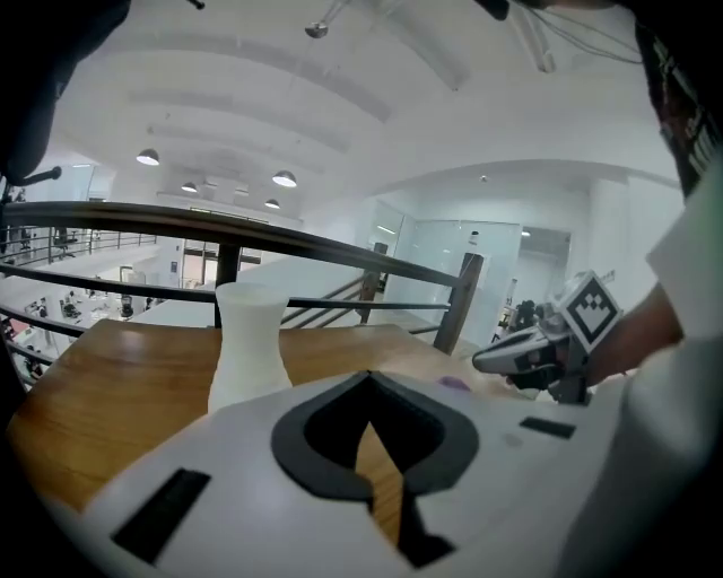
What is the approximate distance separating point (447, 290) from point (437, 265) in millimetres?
623

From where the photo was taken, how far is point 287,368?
1.037ft

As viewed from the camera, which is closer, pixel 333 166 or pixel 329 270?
pixel 329 270

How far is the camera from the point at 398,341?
57.7 centimetres

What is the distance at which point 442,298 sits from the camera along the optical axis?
3.342m

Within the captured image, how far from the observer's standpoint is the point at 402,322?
3.350m

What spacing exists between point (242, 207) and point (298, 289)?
16.113 ft

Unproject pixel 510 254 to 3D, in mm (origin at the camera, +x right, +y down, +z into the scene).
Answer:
(2561, -573, 2391)

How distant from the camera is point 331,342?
469mm

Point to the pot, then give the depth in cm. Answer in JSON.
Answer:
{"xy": [251, 346], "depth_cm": 11.4}

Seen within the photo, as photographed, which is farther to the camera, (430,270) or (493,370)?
(430,270)

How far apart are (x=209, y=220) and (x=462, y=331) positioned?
371.7cm

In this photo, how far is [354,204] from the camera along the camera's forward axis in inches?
124.17

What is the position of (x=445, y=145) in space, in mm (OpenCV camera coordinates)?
(952, -1639, 1499)

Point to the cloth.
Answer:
(454,384)

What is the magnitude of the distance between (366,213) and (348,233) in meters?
0.538

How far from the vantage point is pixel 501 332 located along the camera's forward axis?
3.607 metres

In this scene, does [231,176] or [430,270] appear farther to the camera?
[231,176]

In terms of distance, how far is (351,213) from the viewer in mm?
3200
